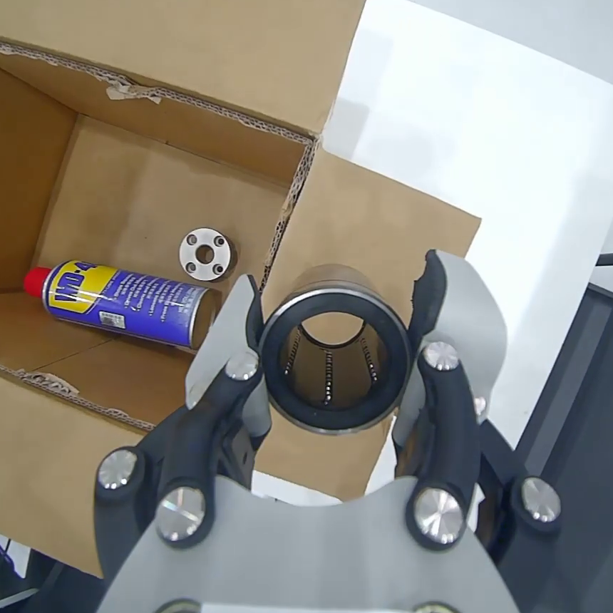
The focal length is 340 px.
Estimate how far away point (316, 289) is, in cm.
10.5
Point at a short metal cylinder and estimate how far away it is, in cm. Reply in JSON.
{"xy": [309, 372], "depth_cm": 12.8}
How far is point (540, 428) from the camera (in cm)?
90.0
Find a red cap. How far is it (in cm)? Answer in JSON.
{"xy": [33, 284], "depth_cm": 34.2}
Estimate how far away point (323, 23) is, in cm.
20.6
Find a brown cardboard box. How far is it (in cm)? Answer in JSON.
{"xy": [220, 27], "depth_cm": 21.0}
